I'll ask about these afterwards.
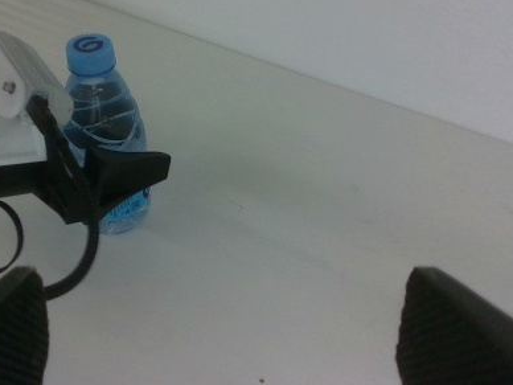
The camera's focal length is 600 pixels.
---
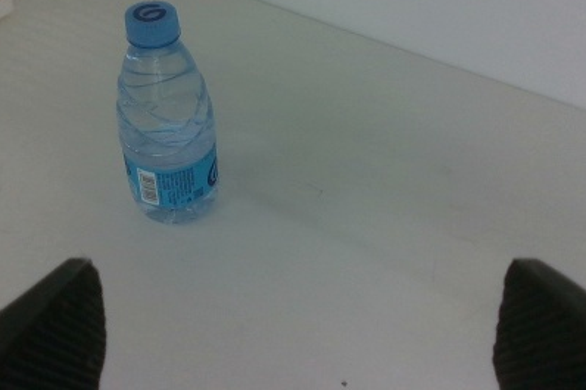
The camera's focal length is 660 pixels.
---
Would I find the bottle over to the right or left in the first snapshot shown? left
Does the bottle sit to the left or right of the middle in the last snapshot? left
